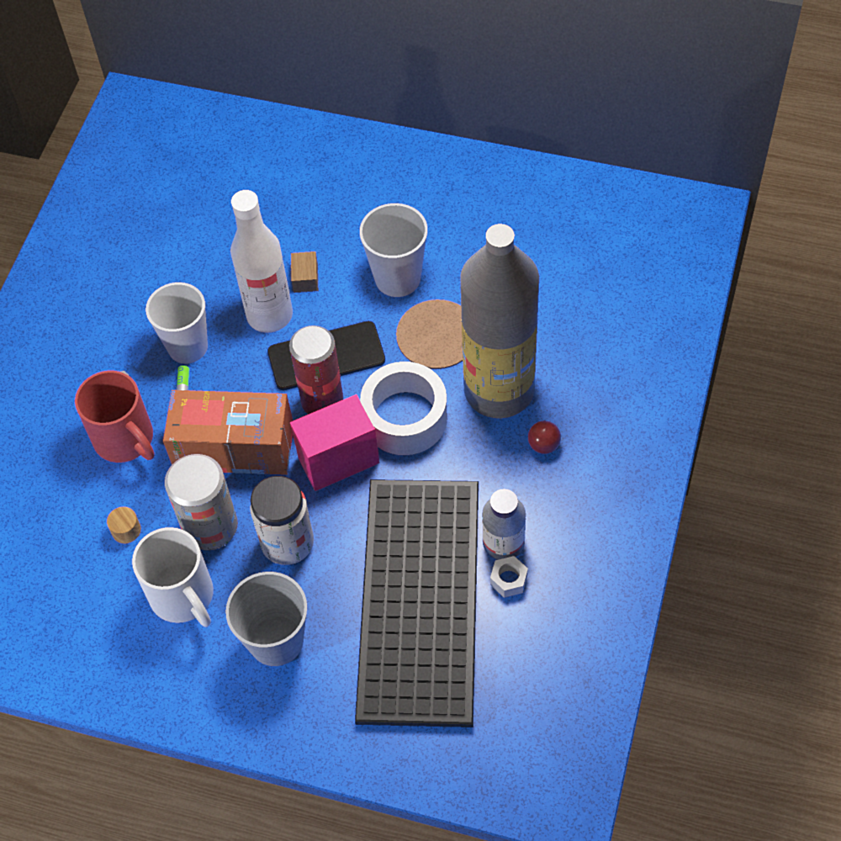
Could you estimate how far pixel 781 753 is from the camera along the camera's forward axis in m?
2.560

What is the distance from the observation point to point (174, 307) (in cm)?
193.8

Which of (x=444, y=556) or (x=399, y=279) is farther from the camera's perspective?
(x=399, y=279)

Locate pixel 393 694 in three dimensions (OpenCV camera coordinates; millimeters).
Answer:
(-30, 302, 1705)

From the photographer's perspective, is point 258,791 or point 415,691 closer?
point 415,691

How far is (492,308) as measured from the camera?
5.563 ft

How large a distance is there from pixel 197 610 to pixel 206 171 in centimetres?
68.6

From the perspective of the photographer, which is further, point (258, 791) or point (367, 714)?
point (258, 791)

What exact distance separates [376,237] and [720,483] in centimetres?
109.6

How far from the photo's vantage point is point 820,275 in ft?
9.973

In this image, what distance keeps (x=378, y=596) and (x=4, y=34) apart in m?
1.738

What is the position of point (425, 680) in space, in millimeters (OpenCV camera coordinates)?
(6, 288, 1712)

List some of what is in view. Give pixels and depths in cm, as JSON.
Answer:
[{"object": "can", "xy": [202, 500], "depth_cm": 171.9}]

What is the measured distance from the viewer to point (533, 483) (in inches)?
72.80

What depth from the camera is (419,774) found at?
1.676 meters

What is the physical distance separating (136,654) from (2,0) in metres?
1.687

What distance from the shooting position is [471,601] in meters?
1.760

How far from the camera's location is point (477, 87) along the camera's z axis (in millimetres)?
2029
